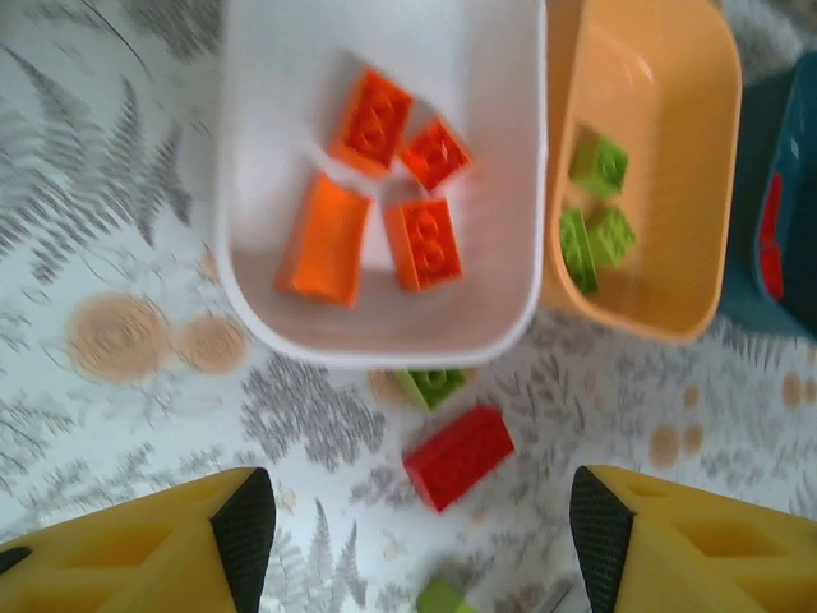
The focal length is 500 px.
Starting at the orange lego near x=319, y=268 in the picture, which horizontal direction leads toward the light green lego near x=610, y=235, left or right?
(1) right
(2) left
1
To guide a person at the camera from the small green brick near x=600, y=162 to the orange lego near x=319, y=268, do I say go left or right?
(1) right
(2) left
2
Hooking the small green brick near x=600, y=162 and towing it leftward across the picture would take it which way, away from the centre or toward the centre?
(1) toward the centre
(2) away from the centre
1
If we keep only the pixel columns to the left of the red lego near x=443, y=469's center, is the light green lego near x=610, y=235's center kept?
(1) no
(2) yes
1
